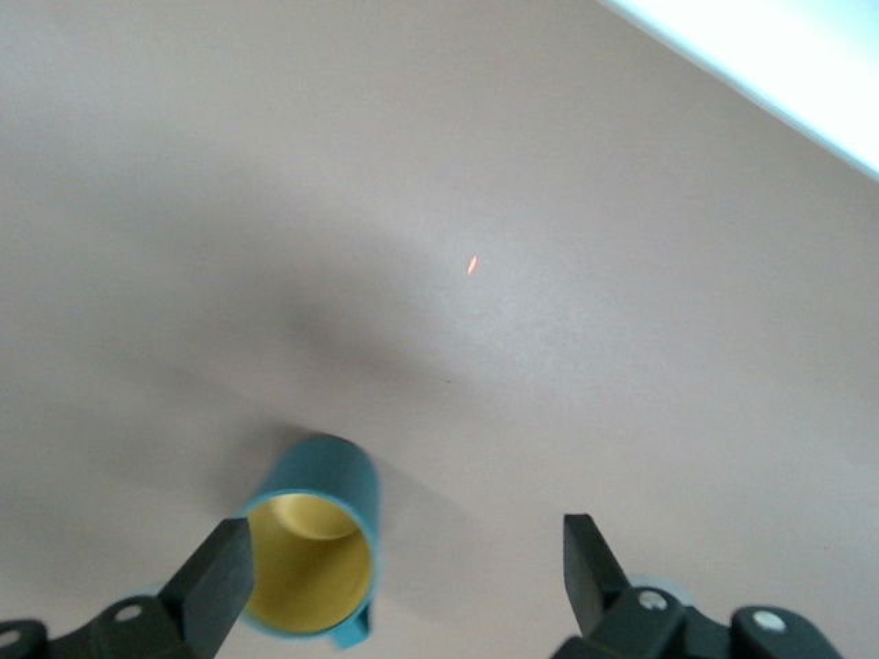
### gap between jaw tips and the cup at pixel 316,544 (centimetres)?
21.9 centimeters

